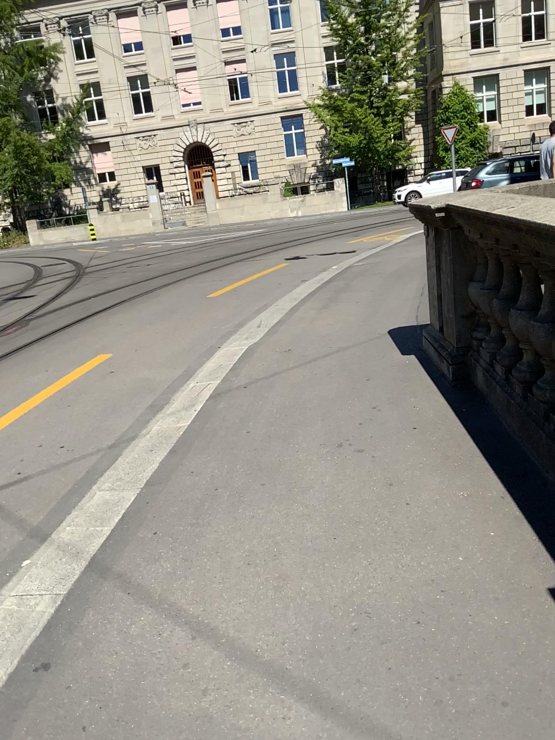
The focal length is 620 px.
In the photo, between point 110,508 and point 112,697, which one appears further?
point 110,508

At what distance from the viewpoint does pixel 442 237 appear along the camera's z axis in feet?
11.8

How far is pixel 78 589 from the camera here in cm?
229

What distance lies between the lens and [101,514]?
2.79m

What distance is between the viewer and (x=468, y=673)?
5.42ft

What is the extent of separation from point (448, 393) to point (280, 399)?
102 cm

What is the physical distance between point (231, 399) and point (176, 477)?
3.32 feet

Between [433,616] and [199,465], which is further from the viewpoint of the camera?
[199,465]

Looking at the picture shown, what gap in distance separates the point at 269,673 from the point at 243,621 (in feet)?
0.83

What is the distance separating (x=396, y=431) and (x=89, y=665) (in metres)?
1.88

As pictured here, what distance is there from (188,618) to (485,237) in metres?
2.14

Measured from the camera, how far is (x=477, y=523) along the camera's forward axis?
2309mm

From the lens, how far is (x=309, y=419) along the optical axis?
3.51 meters

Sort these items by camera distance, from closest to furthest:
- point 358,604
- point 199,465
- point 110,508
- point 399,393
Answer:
1. point 358,604
2. point 110,508
3. point 199,465
4. point 399,393

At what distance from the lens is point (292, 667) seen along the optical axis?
5.79ft

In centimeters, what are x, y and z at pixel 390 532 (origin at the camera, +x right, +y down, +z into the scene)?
(42, 62, 234)

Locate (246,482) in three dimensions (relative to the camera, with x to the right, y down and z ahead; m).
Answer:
(-0.15, 0.54, 2.90)

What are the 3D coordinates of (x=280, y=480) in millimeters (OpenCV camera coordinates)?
(8, 523, 2873)

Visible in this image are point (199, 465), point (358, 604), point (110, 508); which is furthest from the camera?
point (199, 465)

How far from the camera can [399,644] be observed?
179cm

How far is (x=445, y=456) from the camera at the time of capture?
2.89 m

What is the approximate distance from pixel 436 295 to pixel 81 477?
240cm

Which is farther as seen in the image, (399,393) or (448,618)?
(399,393)
